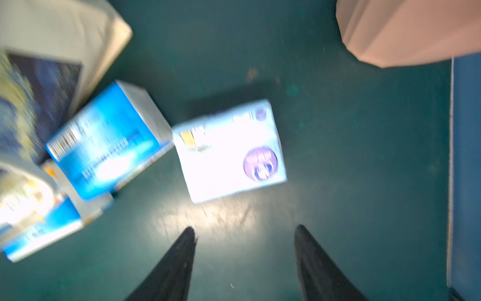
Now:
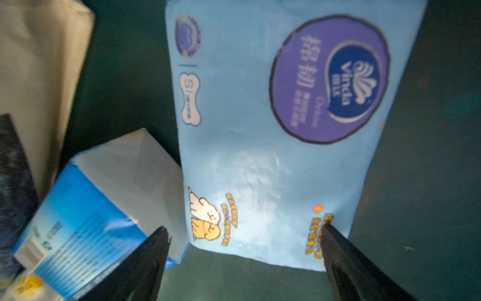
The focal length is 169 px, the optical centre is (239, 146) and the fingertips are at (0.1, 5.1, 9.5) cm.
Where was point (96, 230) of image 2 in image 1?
[121, 121]
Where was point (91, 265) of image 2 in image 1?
[108, 142]
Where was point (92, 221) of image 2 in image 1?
[120, 114]
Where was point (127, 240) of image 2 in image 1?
[136, 127]
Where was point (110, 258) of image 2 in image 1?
[122, 138]
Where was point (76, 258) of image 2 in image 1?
[99, 139]
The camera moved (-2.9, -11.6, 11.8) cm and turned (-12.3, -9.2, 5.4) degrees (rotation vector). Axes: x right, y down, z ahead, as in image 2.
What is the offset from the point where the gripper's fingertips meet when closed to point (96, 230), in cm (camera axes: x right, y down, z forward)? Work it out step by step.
Same point in image 1: (121, 121)
Lens distortion: small
Without the rotation = (121, 121) rotated by (12.3, 9.2, -5.4) degrees = (150, 96)
Disparity in y = 96 - 230 = -134 px
Pixels from centre = 96 - 146 = -50 px
Depth = (focal length * move down - pixels from centre * move ahead) / disparity = (169 * (-11.6) - (-50) * 11.8) / (-134) = (-1960.4 - (-590)) / (-134) = -1370.4 / (-134) = 10.2 cm
Right of the camera ~ -8.7 cm
Down from the camera ~ 4.8 cm
From the fingertips = (right, down, depth) - fingertips = (-8.7, 4.8, 10.2) - (0.1, 5.1, 9.5) = (-8.8, -0.3, 0.7) cm
If I closed now, would that point be between the fingertips? no
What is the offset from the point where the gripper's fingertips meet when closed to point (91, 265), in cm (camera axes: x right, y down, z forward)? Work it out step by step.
Same point in image 1: (108, 142)
Lens distortion: small
Without the rotation = (108, 142) rotated by (12.3, 9.2, -5.4) degrees = (143, 118)
Disparity in y = 118 - 265 = -147 px
Pixels from centre = 118 - 146 = -28 px
Depth = (focal length * move down - pixels from centre * move ahead) / disparity = (169 * (-11.6) - (-28) * 11.8) / (-147) = (-1960.4 - (-330.4)) / (-147) = -1630 / (-147) = 11.1 cm
Right of the camera ~ -9.8 cm
Down from the camera ~ 7.3 cm
From the fingertips = (right, down, depth) - fingertips = (-9.8, 7.3, 11.1) - (0.1, 5.1, 9.5) = (-9.9, 2.2, 1.6) cm
If I closed now, would that point be between the fingertips? no
